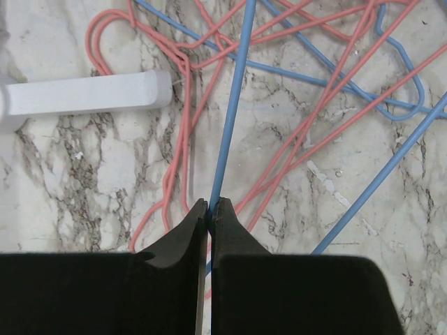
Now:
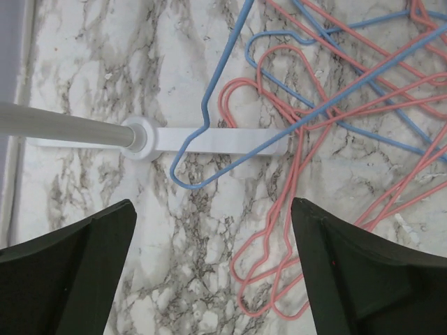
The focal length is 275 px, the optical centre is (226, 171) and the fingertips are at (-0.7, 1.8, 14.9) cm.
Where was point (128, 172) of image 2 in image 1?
out of view
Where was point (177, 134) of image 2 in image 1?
[35, 90]
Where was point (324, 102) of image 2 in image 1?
[211, 30]
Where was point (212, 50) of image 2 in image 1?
out of view
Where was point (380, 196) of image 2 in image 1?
[286, 142]
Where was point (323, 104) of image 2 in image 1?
[209, 33]
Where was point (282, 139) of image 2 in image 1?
[162, 82]
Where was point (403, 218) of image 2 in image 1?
[316, 165]
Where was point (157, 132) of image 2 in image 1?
[8, 91]
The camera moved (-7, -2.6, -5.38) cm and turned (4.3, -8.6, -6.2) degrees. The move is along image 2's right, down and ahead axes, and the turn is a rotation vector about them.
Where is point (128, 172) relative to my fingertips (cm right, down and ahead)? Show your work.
In image 1: out of view, so can't triangulate
Estimated depth ≈ 37.8 cm
Right of the camera = (x - centre x) * depth / focal length = (128 - 226) * 37.8 / 275 = -13.5 cm
Down from the camera = (y - centre y) * depth / focal length = (172 - 171) * 37.8 / 275 = 0.1 cm
Offset = (right, down, depth) - fingertips = (-13.5, 0.1, 37.8) - (-0.7, 1.8, 14.9) = (-12.8, -1.7, 22.9) cm
Between the fingers? no
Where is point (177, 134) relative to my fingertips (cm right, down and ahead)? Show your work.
In image 1: (35, 90)
Lens distortion: small
Corrected for the turn = (35, 90) rotated by (-4.3, 8.6, 6.2) degrees = (101, 102)
Parallax in x = 101 - 177 = -76 px
Pixels from centre = 101 - 226 = -125 px
Depth = (focal length * move right - pixels from centre * move ahead) / parallax = (275 * (-7) - (-125) * (-5.38)) / (-76) = (-1925 - 672.5) / (-76) = -2597.5 / (-76) = 34.2 cm
Right of the camera = (x - centre x) * depth / focal length = (177 - 226) * 34.2 / 275 = -6.1 cm
Down from the camera = (y - centre y) * depth / focal length = (134 - 171) * 34.2 / 275 = -4.6 cm
Offset = (right, down, depth) - fingertips = (-6.1, -4.6, 34.2) - (-0.7, 1.8, 14.9) = (-5.4, -6.4, 19.3) cm
Between the fingers? no
